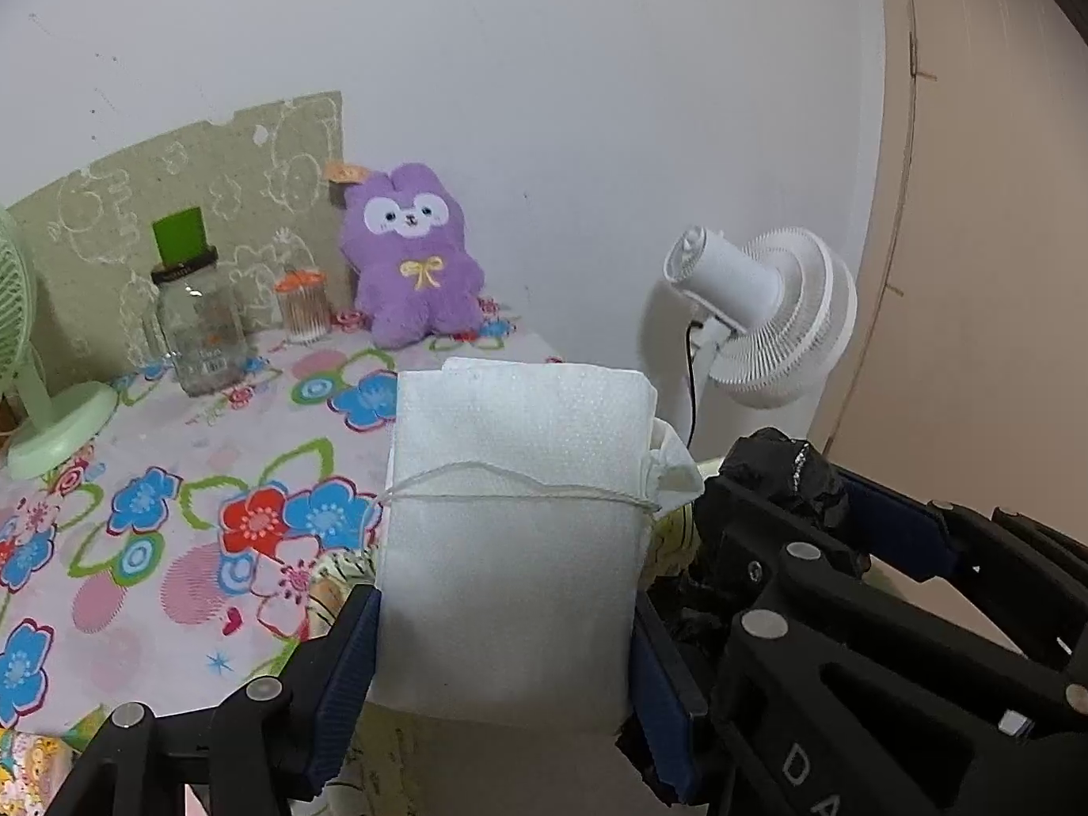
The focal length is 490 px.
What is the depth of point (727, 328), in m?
0.620
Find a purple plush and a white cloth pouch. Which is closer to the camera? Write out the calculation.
Purple plush: pixel (401, 229), depth: about 45.0 cm
White cloth pouch: pixel (528, 486), depth: about 10.6 cm
Comparison: 10.6 < 45.0
Closer: white cloth pouch
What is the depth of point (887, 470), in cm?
87.8
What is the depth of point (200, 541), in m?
0.287
